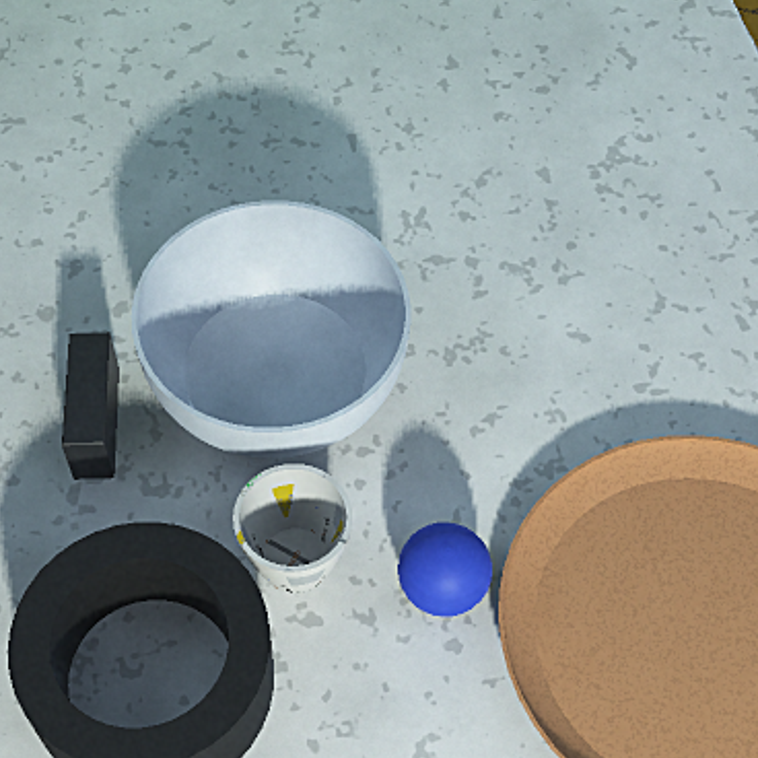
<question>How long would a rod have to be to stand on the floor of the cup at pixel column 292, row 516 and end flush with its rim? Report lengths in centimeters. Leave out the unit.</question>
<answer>4.4</answer>
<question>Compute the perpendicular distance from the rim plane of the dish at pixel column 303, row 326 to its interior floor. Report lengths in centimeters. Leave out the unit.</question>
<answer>5.2</answer>
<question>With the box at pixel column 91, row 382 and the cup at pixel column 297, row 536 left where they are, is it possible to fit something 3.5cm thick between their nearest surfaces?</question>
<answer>yes</answer>
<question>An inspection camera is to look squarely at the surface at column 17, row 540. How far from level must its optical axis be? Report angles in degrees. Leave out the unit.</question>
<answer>90</answer>
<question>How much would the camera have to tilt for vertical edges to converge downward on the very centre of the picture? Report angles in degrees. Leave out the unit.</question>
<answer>32</answer>
